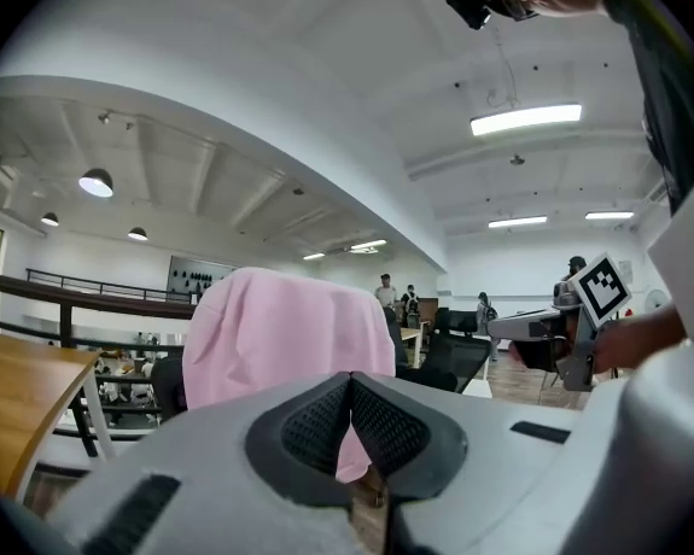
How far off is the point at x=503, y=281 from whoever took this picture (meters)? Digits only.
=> 4.18
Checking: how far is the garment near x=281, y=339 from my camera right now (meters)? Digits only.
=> 0.22
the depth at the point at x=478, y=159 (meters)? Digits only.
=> 2.39
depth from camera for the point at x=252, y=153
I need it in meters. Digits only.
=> 1.24
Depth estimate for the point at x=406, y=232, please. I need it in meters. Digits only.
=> 2.85
